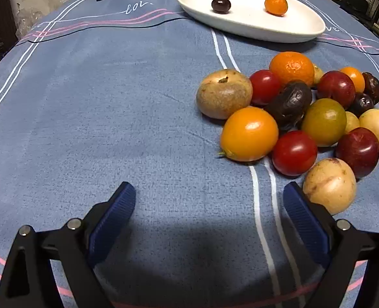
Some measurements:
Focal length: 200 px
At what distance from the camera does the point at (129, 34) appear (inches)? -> Roughly 8.9 inches
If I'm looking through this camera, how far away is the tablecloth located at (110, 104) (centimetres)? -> Roughly 16.3 centimetres
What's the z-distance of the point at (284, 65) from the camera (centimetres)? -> Roughly 14.7 centimetres
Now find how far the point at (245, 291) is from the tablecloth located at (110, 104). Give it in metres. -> Roughly 0.173 metres
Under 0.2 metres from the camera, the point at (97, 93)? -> Yes
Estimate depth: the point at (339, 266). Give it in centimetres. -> Roughly 4.4 centimetres
